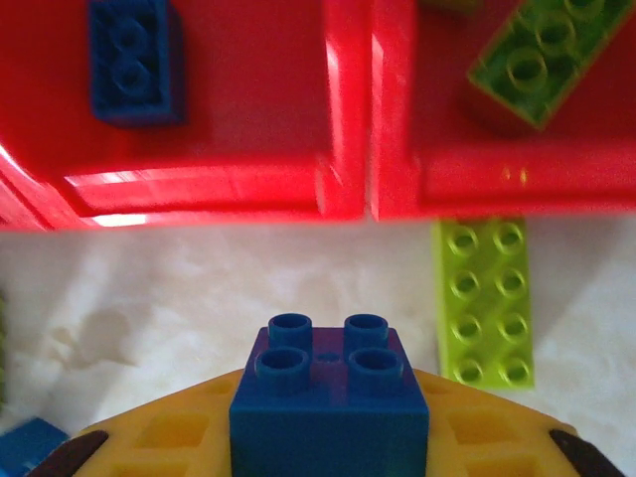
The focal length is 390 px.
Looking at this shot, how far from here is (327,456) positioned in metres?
0.064

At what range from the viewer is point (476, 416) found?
0.231ft

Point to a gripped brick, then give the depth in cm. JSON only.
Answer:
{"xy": [328, 398], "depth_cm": 6.5}

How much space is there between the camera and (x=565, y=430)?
2.52 inches

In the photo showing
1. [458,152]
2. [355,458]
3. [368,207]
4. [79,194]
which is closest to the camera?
[355,458]

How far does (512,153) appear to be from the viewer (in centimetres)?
11.8

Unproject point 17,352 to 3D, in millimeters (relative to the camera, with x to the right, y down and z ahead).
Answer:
(-143, 52, 184)

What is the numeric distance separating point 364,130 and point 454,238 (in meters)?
0.058

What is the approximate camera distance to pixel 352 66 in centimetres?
9.6

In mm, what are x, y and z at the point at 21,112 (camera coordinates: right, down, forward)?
(-97, -42, 126)

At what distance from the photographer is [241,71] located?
17.2cm

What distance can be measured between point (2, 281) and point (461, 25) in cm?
23.9

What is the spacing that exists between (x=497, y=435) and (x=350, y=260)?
105 mm

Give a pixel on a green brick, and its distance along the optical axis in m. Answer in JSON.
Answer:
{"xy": [537, 60], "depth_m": 0.138}

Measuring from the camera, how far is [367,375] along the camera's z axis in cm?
6.6

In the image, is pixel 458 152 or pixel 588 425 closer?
pixel 458 152

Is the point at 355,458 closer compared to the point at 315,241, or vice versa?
the point at 355,458

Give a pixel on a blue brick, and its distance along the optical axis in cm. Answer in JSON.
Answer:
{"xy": [134, 60], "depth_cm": 15.6}

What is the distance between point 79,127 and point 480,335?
171mm

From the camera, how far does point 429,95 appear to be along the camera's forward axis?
0.528 feet
